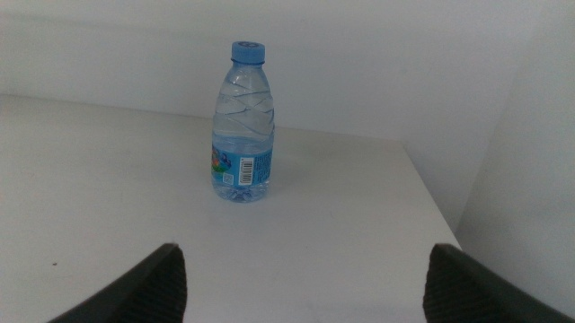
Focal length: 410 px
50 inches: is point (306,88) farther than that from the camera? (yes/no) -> no
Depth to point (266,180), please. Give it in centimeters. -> roughly 46.4 centimeters
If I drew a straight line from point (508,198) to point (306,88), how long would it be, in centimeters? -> roughly 33.9 centimeters
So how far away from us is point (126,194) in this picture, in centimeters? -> roughly 44.0 centimeters
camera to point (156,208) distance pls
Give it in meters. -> roughly 0.424 meters
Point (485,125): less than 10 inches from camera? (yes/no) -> no
